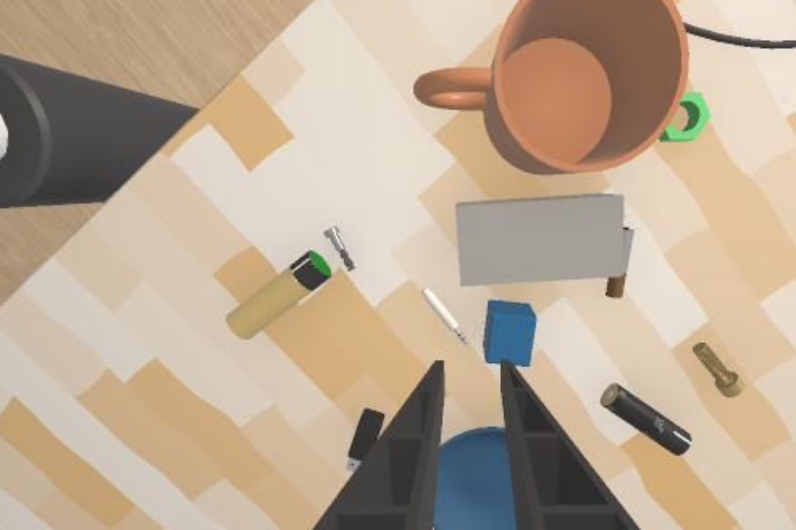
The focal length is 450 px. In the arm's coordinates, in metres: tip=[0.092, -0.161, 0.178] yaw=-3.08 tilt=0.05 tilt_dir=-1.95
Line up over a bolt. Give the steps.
Bolt: pixel (339, 248)
Where the gripper would land: (466, 283)
Gap right in the picture ≈ -0.079 m
Gap up in the picture ≈ 0.016 m
Picture right, in the arm's axes = (cos(yaw), sin(yaw)) = (cos(-3.08), sin(-3.08)) = (-0.998, -0.062)
Picture up, in the arm's axes = (-sin(yaw), cos(yaw)) = (0.062, -0.998)
Move = gap right × picture right + gap up × picture up = -0.079 × (-0.998, -0.062) + 0.016 × (0.062, -0.998) = (0.080, -0.011) m
Goal = tip + move = (0.092, -0.161) + (0.080, -0.011) = (0.172, -0.172) m
Distance to move = √(0.080² + (-0.011)²) = 0.081 m
Lined up to begin with (within 0.02 m)? 0.081 ≥ 0.02, so no
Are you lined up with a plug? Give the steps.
Plug: pixel (443, 314)
Where the gripper would land: (466, 283)
Gap right in the picture ≈ -0.016 m
Gap up in the picture ≈ -0.029 m
Picture right, in the arm's axes = (cos(yaw), sin(yaw)) = (cos(-3.08), sin(-3.08)) = (-0.998, -0.062)
Picture up, in the arm's axes = (-sin(yaw), cos(yaw)) = (0.062, -0.998)
Move = gap right × picture right + gap up × picture up = -0.016 × (-0.998, -0.062) + (-0.029) × (0.062, -0.998) = (0.014, 0.030) m
Goal = tip + move = (0.092, -0.161) + (0.014, 0.030) = (0.106, -0.131) m
Distance to move = √(0.014² + 0.030²) = 0.033 m
Lined up (within 0.02 m)? 0.033 ≥ 0.02, so no
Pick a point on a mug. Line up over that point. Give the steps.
Mug: pixel (577, 71)
Where the gripper would land: (466, 283)
Gap right in the picture ≈ 0.067 m
Gap up in the picture ≈ 0.115 m
Picture right, in the arm's axes = (cos(yaw), sin(yaw)) = (cos(-3.08), sin(-3.08)) = (-0.998, -0.062)
Picture up, in the arm's axes = (-sin(yaw), cos(yaw)) = (0.062, -0.998)
Move = gap right × picture right + gap up × picture up = 0.067 × (-0.998, -0.062) + 0.115 × (0.062, -0.998) = (-0.060, -0.119) m
Goal = tip + move = (0.092, -0.161) + (-0.060, -0.119) = (0.032, -0.280) m
Distance to move = √((-0.060)² + (-0.119)²) = 0.133 m
Lined up to begin with (within 0.02 m)? 0.133 ≥ 0.02, so no
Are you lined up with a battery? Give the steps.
Battery: pixel (619, 283)
Where the gripper would land: (466, 283)
Gap right in the picture ≈ 0.098 m
Gap up in the picture ≈ -0.010 m
Picture right, in the arm's axes = (cos(yaw), sin(yaw)) = (cos(-3.08), sin(-3.08)) = (-0.998, -0.062)
Picture up, in the arm's axes = (-sin(yaw), cos(yaw)) = (0.062, -0.998)
Move = gap right × picture right + gap up × picture up = 0.098 × (-0.998, -0.062) + (-0.010) × (0.062, -0.998) = (-0.098, 0.004) m
Goal = tip + move = (0.092, -0.161) + (-0.098, 0.004) = (-0.006, -0.157) m
Distance to move = √((-0.098)² + 0.004²) = 0.098 m
Lined up (within 0.02 m)? 0.098 ≥ 0.02, so no
